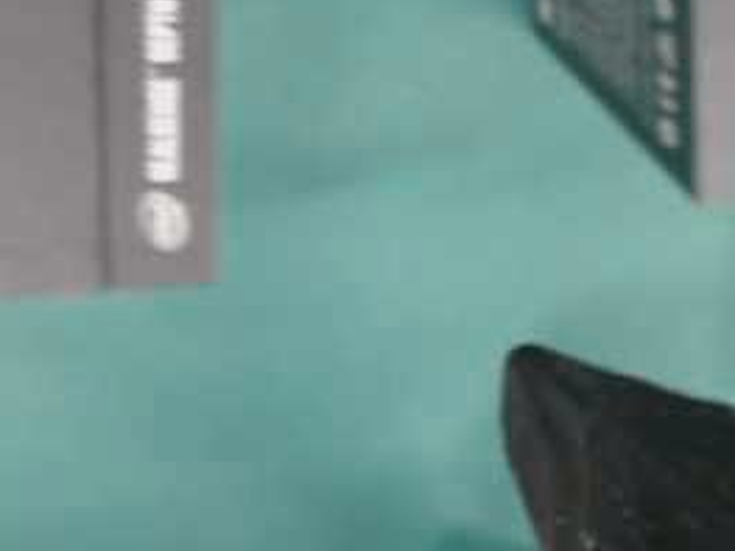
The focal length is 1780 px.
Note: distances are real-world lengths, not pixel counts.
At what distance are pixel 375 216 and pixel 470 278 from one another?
0.034 meters

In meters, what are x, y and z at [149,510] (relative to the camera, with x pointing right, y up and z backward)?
(-0.058, -0.063, -0.470)

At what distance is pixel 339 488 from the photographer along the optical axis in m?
0.485

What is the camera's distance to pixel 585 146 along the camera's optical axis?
0.455 m

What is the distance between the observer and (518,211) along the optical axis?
0.459 metres

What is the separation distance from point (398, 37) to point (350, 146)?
29 millimetres

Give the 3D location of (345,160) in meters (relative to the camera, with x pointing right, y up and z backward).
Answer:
(-0.005, 0.028, -0.437)

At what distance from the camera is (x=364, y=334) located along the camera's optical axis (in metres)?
0.463

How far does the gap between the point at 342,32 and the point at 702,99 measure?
0.328ft

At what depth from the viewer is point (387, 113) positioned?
0.434 m

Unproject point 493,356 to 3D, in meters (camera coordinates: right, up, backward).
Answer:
(0.033, -0.022, -0.479)

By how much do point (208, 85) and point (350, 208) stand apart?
132mm

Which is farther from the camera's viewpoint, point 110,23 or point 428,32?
point 428,32

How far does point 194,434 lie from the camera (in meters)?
0.463

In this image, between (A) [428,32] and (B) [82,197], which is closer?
(B) [82,197]

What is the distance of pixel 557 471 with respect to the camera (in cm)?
14.9

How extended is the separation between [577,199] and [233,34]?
0.341 ft

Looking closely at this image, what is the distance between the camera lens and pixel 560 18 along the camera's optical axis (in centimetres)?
41.4

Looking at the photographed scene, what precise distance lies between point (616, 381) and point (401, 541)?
0.357 m

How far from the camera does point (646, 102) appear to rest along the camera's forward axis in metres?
0.377
